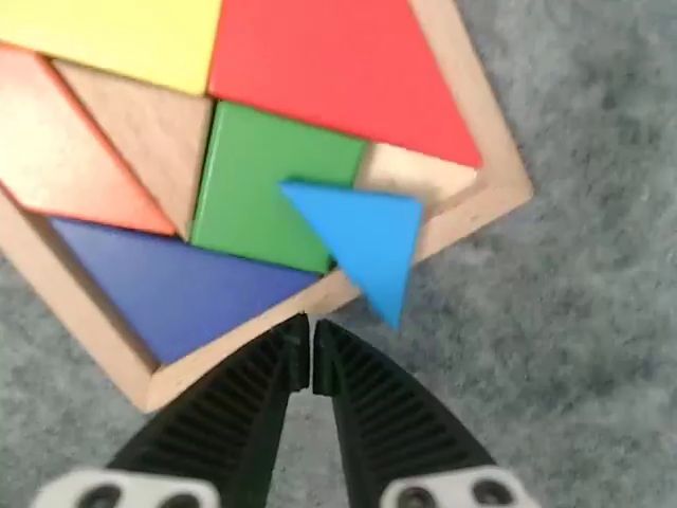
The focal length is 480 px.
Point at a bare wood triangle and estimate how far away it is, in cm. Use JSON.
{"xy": [148, 132], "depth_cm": 11.5}
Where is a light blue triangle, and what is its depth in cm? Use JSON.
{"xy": [365, 238], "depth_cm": 12.1}
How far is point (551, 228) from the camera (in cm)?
14.1
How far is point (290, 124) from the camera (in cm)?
11.7
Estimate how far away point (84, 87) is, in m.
0.112
